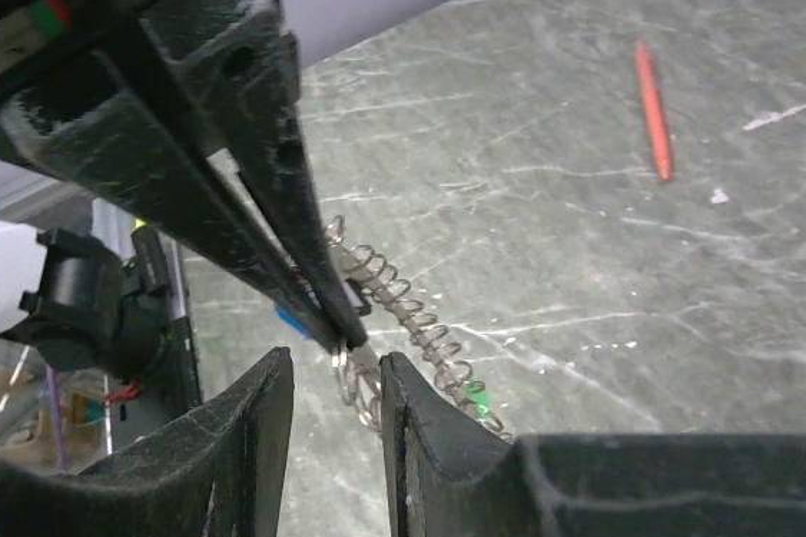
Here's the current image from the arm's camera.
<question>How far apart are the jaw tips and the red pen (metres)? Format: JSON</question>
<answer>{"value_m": 0.427}</answer>
